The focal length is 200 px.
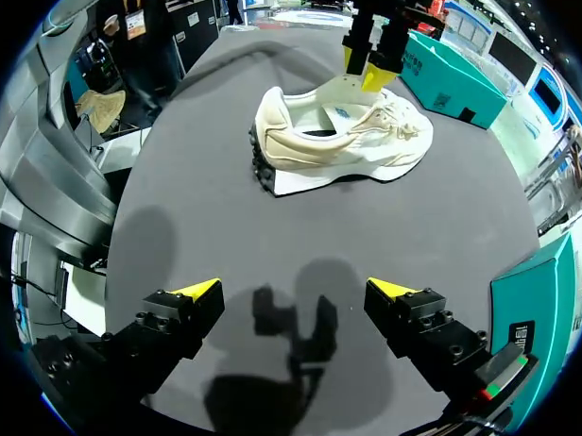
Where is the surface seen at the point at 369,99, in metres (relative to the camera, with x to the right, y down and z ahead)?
(0.101, -0.152, 0.210)

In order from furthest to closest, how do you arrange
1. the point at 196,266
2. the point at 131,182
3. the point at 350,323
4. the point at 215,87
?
the point at 215,87 → the point at 131,182 → the point at 196,266 → the point at 350,323

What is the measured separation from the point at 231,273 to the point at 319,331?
0.390 ft

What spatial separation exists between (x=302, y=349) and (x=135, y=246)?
0.26m

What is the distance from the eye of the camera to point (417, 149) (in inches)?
9.04

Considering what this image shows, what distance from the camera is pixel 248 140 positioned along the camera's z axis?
293 millimetres

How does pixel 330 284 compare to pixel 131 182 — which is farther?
pixel 131 182

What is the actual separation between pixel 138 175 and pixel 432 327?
0.41m

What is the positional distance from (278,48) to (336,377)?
2.525 feet

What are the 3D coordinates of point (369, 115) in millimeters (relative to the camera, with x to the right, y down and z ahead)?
(79, -102, 171)

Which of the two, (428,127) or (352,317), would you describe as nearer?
(352,317)

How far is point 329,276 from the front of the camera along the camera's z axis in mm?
215

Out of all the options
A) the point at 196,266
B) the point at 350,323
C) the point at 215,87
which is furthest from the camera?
the point at 215,87

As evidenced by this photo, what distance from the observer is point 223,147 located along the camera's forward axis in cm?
28.8

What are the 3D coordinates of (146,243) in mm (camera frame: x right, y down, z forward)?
(-202, 38, 226)

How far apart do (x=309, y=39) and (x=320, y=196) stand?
2.204 feet

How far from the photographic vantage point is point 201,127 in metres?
0.31

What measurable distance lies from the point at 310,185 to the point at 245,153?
11.2 centimetres

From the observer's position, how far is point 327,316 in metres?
0.20

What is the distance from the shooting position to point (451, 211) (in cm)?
24.3

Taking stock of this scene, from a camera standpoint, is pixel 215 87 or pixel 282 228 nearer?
pixel 282 228

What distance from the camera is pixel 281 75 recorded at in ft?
1.24

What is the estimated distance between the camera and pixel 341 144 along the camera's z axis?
0.19 meters
